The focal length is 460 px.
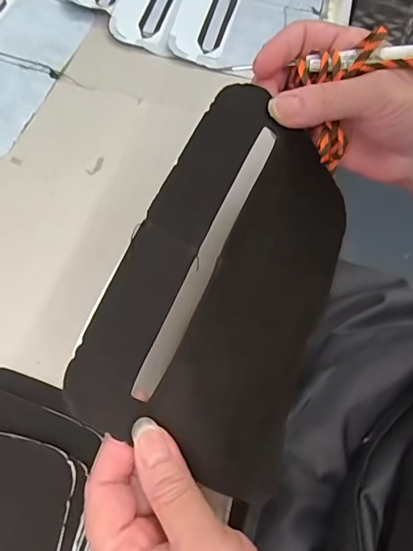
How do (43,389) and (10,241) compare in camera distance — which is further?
(10,241)

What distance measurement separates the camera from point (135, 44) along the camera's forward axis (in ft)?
1.348

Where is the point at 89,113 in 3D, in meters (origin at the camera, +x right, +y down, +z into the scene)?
(-0.099, -0.137, 0.380)

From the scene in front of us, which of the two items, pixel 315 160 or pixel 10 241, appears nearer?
pixel 315 160

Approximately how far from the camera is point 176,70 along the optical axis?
397 millimetres

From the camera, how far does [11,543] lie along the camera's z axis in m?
0.239

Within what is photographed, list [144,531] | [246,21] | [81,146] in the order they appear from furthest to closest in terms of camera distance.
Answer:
1. [246,21]
2. [81,146]
3. [144,531]

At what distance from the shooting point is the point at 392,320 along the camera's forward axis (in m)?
0.513

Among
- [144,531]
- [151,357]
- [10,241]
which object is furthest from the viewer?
[10,241]

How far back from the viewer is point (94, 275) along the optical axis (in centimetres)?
30.8

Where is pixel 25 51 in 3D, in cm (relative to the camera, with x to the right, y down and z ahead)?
(-16.1, -19.9, 39.8)

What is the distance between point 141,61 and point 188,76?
50 mm

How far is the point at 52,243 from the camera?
322 millimetres

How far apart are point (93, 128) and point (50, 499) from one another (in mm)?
272

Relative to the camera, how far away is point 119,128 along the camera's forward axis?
37.0 cm

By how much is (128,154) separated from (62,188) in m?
0.059

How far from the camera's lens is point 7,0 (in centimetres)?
42.4

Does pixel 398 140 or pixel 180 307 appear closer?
pixel 180 307

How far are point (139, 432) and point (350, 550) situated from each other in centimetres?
25.7

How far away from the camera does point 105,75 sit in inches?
15.43

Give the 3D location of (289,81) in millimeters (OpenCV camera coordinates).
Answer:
(50, -118, 275)

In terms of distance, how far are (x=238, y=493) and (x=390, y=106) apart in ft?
0.693

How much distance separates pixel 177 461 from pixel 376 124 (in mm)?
203
